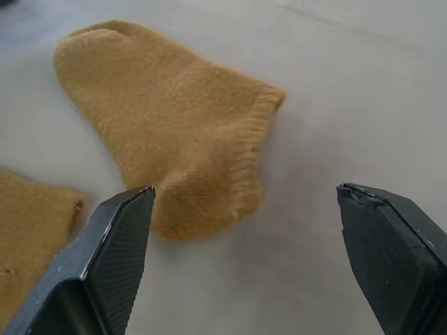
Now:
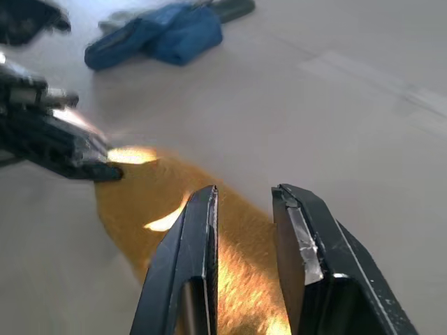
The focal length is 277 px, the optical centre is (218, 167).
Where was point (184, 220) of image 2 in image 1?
on the gripper
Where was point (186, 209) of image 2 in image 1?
on the gripper
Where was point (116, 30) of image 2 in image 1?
out of view
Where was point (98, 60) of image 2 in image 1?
out of view
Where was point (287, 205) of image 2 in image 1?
on the gripper
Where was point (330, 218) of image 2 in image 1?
on the gripper
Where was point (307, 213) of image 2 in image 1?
on the gripper
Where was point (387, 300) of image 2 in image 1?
on the gripper
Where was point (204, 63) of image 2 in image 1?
out of view
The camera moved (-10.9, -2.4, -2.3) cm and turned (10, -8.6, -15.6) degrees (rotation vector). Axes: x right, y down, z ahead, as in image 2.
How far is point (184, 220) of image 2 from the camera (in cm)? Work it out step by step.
In image 1: it moves with the camera, so can't triangulate
Estimated depth ≈ 7.4 cm
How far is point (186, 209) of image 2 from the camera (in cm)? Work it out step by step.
In image 1: it moves with the camera, so can't triangulate
Estimated depth ≈ 7.8 cm
